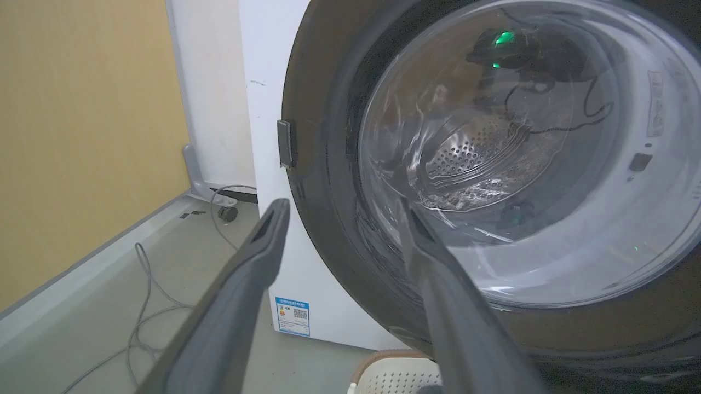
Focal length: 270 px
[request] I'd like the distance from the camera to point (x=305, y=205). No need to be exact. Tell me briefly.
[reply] Somewhere near 14 inches.
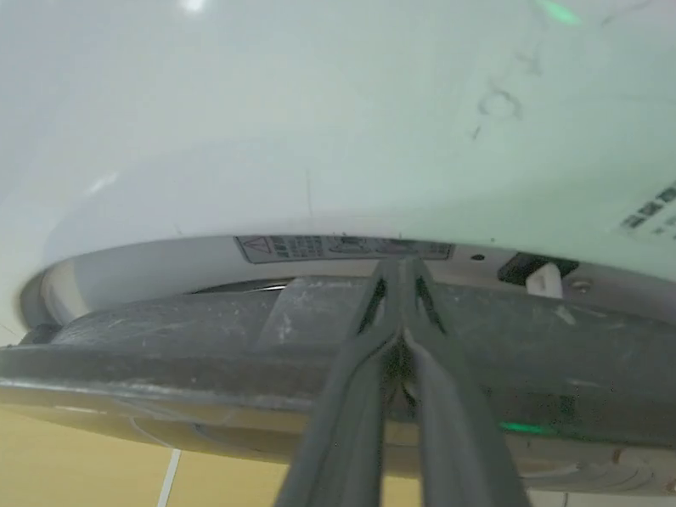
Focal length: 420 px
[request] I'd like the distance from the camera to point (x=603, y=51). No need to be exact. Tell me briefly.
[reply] Somewhere near 2 inches.
